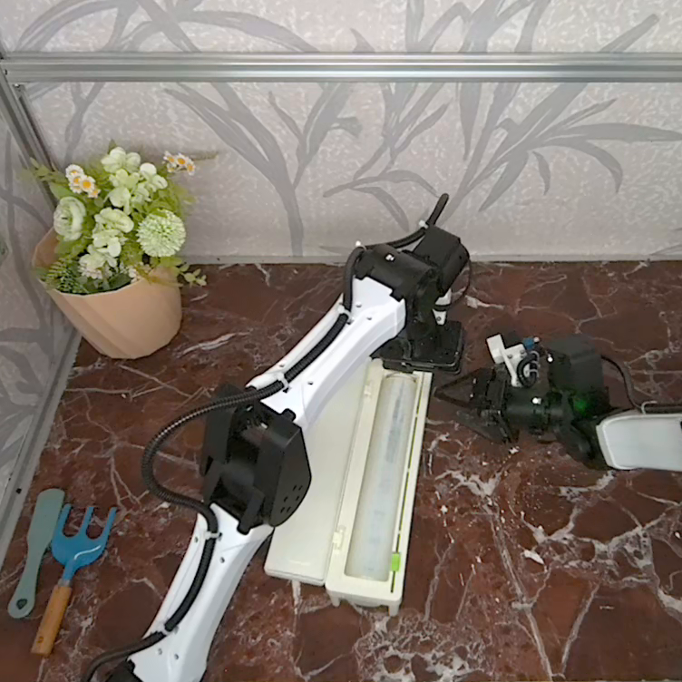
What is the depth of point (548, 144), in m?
1.093
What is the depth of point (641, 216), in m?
1.210
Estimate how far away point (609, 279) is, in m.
1.213
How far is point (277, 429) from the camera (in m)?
0.578
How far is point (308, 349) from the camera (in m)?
0.631
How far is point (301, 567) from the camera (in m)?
0.800
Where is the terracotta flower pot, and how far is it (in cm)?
(150, 311), 96.5 cm
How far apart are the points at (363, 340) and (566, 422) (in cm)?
29.8
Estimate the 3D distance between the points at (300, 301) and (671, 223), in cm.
69.0
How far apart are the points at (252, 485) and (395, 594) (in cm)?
27.5
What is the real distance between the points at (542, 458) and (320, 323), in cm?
48.0
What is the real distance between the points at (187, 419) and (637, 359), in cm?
80.2
